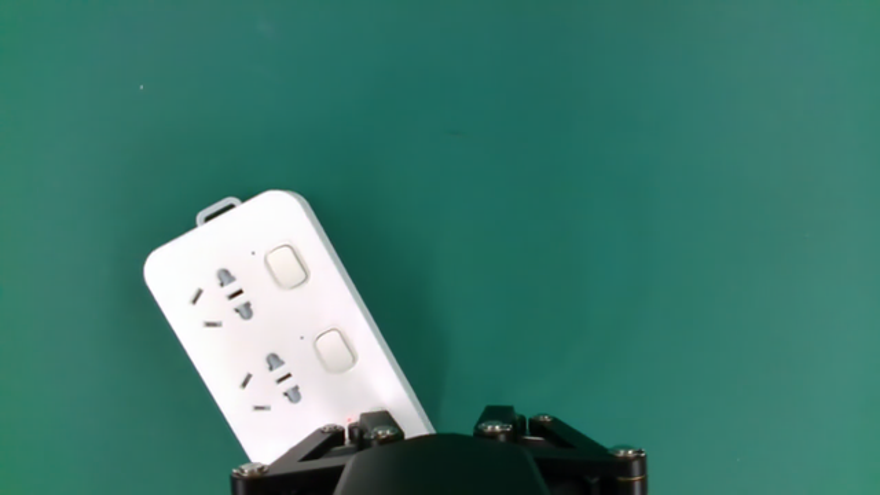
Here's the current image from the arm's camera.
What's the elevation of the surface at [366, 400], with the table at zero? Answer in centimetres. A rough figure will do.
It's 3 centimetres up.

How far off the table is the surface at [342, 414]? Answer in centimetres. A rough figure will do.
It's 3 centimetres up.

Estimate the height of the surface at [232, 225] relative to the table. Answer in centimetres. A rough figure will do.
Its height is 3 centimetres.

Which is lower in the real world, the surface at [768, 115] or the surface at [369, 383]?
The surface at [768, 115] is lower.

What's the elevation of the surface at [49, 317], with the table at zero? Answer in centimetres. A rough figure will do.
It's 0 centimetres up.

